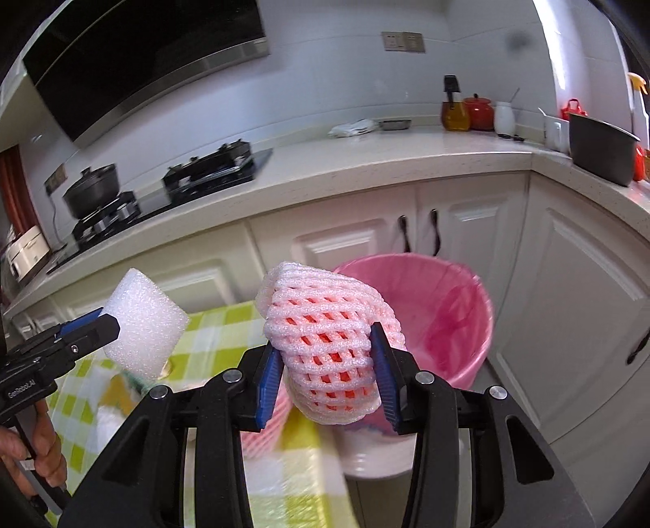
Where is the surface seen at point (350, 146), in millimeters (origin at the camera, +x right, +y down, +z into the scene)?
(55, -277, 518)

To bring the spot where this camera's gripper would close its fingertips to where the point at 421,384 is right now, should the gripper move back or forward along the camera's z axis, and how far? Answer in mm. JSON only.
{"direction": "back", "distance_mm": 59}

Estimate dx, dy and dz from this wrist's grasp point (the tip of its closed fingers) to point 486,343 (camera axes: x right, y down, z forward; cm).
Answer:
(16.0, 3.9, 7.8)

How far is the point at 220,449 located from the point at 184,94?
1048mm

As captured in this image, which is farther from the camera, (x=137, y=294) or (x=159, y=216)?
(x=159, y=216)

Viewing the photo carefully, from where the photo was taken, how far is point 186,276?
44.2cm

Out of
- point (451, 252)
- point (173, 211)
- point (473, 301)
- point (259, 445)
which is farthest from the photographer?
point (451, 252)

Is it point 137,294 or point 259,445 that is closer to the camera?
point 137,294

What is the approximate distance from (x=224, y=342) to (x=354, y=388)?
0.346 m

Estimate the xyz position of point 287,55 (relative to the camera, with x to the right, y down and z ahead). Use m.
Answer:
(-0.137, -0.753, 0.641)

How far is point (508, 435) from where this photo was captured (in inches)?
1.68

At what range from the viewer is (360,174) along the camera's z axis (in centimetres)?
34.6

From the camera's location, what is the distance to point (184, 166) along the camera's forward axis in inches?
20.41

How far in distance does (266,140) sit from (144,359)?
0.859 m

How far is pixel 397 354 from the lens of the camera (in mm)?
92

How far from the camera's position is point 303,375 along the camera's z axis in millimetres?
93

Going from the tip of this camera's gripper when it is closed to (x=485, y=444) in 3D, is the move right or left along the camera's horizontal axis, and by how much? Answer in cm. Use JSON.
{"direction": "right", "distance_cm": 4.4}

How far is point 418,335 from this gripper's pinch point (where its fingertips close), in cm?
34.4

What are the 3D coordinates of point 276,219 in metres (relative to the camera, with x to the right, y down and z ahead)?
(-0.082, -0.080, 0.400)

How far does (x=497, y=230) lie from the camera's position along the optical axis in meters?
0.470

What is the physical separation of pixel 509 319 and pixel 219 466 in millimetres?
793

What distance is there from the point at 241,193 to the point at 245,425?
33.8cm

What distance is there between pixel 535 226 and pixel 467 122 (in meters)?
0.387

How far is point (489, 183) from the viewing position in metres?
0.405

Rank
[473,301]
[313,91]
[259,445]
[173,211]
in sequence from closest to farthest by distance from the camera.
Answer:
[259,445] → [473,301] → [173,211] → [313,91]

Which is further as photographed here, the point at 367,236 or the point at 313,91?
the point at 313,91

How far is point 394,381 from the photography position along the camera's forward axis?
0.077 metres
